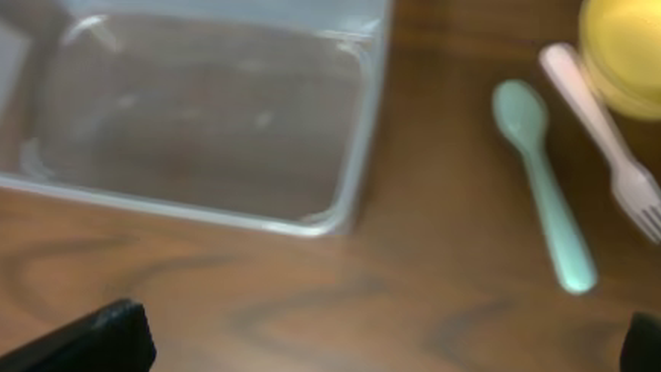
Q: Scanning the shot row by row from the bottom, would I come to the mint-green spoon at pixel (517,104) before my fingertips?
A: no
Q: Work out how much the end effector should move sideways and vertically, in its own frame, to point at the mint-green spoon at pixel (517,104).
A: right: 10.1 centimeters / down: 4.0 centimeters
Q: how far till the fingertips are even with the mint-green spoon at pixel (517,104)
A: 28.2 centimeters
